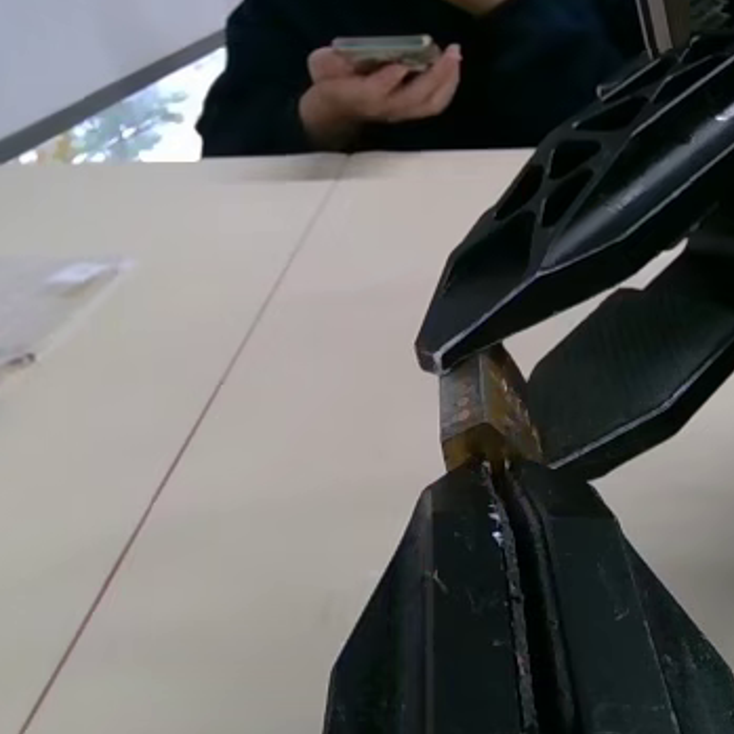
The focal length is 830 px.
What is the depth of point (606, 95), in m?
0.127
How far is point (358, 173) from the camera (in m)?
0.644
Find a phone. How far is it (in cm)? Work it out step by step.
Location: (381, 55)
Endpoints: (337, 53), (438, 53)
Span in pixels = 438 - 337 = 101 px
Actual span: about 7.8 cm
Distance = focal length * actual span / span in pixels = 830 * 7.8 / 101 = 64.1 cm
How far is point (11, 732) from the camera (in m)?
0.254
